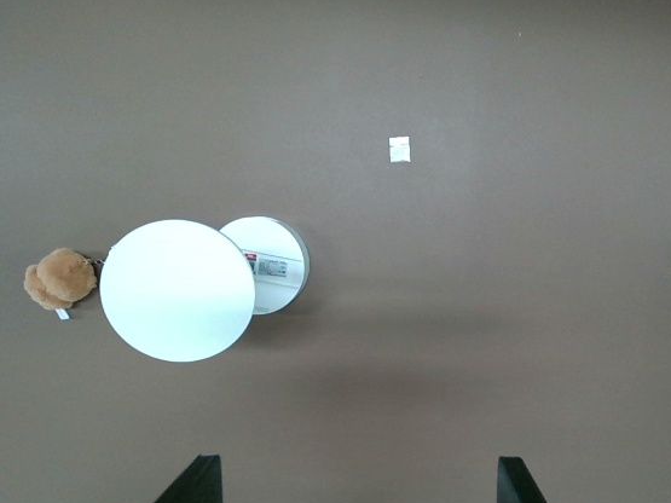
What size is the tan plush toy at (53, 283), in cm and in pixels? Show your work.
Actual size ≈ 7.9 cm
Edges: (32, 297), (91, 260)
Size in pixels = √((91 − 32)² + (297 − 260)²) = 70 px
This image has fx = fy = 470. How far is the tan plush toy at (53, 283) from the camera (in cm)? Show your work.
Depth = focal length × actual size / size in pixels = 470 × 7.9 / 70 = 53.0 cm
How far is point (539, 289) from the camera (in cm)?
60.2
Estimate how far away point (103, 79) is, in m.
0.552
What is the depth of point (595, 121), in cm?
56.9
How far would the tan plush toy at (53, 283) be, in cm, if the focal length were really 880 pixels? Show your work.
Depth = focal length × actual size / size in pixels = 880 × 7.9 / 70 = 99.3 cm
